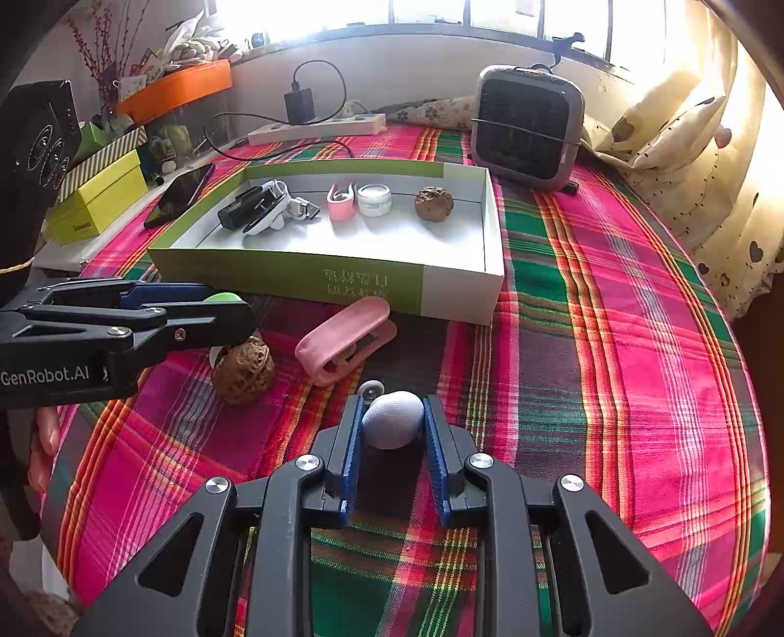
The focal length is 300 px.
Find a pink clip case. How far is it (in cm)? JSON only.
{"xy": [333, 350], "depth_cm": 12.5}
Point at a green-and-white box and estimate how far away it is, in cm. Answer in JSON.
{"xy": [439, 270], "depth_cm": 13.3}
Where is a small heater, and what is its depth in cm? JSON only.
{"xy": [529, 113], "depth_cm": 21.8}
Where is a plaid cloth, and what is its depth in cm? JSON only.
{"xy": [605, 370], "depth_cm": 13.5}
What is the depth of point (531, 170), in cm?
25.6
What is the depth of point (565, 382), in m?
0.133
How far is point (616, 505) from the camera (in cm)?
8.9
